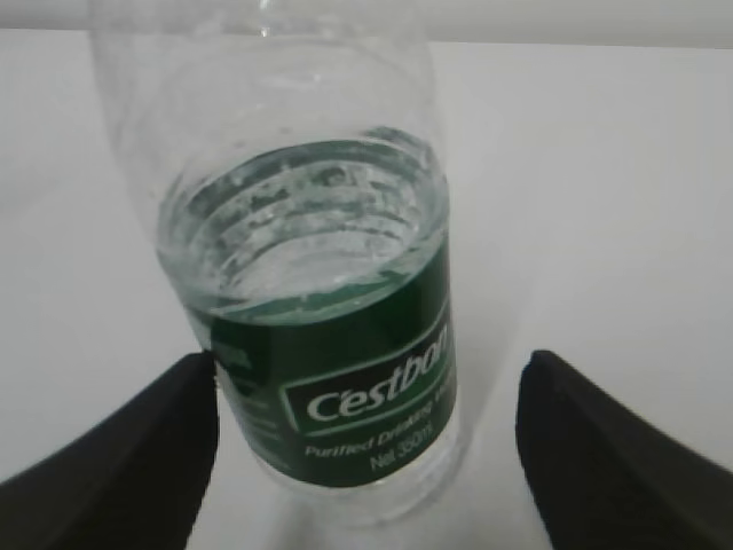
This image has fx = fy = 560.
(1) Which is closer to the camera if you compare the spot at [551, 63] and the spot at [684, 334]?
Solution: spot at [684, 334]
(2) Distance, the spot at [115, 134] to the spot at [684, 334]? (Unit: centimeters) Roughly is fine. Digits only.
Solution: 35
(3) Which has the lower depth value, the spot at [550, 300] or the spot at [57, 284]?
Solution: spot at [550, 300]
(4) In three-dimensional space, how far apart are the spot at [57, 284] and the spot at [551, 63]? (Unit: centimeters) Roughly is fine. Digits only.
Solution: 30
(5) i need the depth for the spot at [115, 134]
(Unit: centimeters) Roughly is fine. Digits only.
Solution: 37
